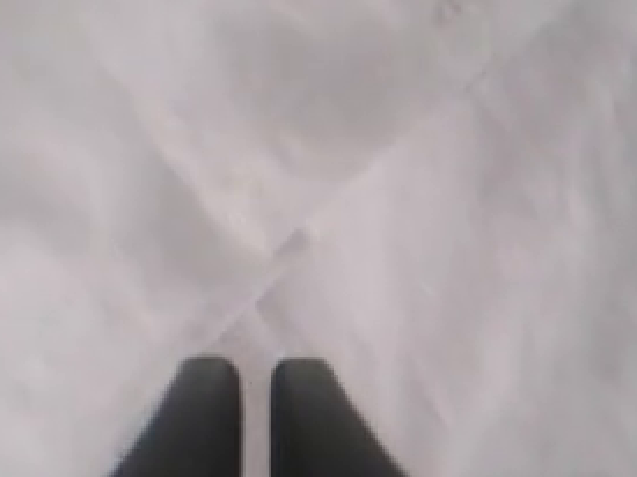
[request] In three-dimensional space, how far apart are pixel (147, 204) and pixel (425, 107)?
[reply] 6.6 cm
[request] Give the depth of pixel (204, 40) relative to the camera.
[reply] 22.6 cm
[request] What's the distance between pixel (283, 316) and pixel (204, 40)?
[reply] 6.2 cm
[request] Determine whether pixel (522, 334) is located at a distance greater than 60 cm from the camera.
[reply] No
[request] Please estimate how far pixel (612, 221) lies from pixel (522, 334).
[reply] 3.5 cm
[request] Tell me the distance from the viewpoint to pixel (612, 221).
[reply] 27.6 cm
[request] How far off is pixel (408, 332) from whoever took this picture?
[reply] 25.9 cm
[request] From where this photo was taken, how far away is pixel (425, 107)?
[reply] 25.1 cm
